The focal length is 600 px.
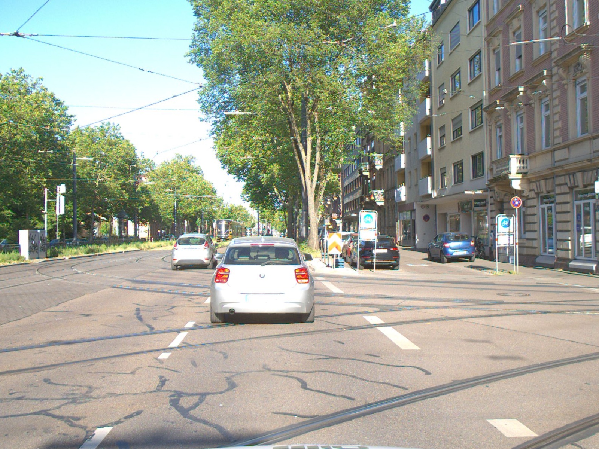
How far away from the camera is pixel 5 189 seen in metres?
54.7

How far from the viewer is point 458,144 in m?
38.6

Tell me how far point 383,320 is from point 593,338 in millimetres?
3282

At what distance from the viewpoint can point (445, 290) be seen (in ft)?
51.3

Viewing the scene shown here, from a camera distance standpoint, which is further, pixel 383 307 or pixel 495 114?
pixel 495 114

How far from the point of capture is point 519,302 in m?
13.0

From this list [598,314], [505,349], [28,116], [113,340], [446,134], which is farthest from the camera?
[28,116]

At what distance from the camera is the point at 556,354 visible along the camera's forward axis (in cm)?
751

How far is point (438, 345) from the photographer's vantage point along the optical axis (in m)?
8.13

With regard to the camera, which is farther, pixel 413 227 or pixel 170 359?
pixel 413 227

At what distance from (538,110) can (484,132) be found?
689 cm

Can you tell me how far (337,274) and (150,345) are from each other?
13.5 meters

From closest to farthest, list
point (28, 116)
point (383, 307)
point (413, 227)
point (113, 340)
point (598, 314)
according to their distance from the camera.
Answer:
point (113, 340)
point (598, 314)
point (383, 307)
point (28, 116)
point (413, 227)

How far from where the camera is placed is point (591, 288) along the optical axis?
16.2m

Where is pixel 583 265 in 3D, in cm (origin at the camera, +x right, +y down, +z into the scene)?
(1048, 144, 2248)

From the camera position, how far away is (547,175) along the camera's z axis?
2586cm

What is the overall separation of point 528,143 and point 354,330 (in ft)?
70.5

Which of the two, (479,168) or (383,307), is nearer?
(383,307)

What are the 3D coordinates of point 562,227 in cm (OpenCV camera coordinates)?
(1046, 11, 2421)

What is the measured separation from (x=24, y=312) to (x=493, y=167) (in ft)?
85.6

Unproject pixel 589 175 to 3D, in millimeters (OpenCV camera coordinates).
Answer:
(10498, -1692, 22086)

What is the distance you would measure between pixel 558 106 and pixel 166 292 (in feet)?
57.5

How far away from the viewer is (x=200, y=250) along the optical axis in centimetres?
2472
